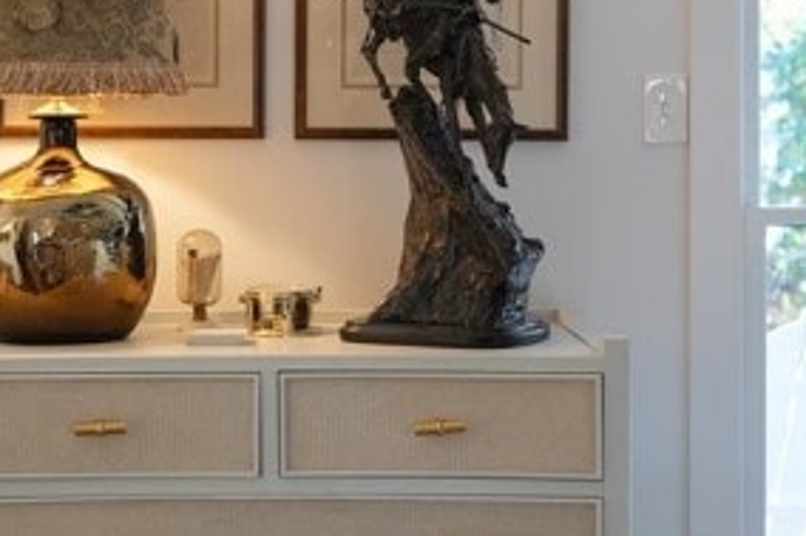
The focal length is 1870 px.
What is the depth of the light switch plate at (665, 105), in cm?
327.7
